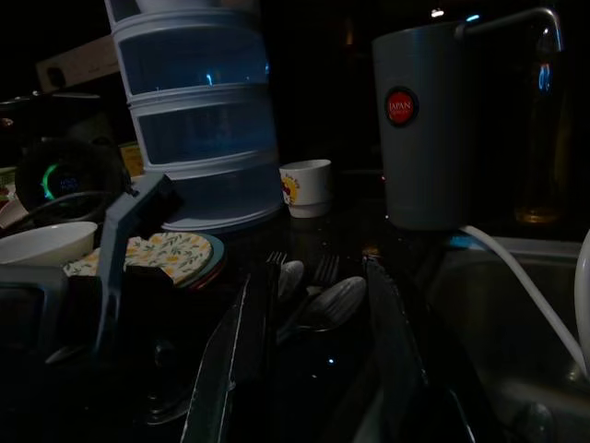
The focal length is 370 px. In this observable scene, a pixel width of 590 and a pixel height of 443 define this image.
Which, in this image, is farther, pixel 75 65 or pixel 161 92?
pixel 75 65

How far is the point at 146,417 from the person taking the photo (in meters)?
0.221

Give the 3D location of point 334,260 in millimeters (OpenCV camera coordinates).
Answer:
(45, 54, 409)

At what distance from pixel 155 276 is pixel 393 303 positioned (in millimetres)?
221

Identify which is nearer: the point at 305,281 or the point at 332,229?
the point at 305,281

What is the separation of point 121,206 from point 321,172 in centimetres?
39.2

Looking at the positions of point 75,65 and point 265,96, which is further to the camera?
point 75,65

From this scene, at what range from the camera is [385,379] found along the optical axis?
85 millimetres

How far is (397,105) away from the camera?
1.476 ft

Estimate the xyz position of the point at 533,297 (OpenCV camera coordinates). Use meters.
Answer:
(0.264, 0.095, 0.407)

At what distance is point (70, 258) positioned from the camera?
0.477m

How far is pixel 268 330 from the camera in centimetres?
7.7

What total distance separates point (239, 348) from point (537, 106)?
1.574 feet

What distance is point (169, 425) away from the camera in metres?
0.216

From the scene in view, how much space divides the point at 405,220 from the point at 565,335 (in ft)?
0.690

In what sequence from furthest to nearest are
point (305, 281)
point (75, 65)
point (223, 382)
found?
1. point (75, 65)
2. point (305, 281)
3. point (223, 382)

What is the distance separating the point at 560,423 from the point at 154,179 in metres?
0.497

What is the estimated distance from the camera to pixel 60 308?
22.3cm

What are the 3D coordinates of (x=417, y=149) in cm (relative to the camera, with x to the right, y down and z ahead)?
(15.2, -7.6, 45.7)

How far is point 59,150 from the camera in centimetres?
60.8

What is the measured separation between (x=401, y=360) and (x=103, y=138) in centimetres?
85.4

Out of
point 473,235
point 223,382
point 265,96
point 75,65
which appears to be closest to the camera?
point 223,382

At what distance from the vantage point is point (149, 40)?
21.08 inches
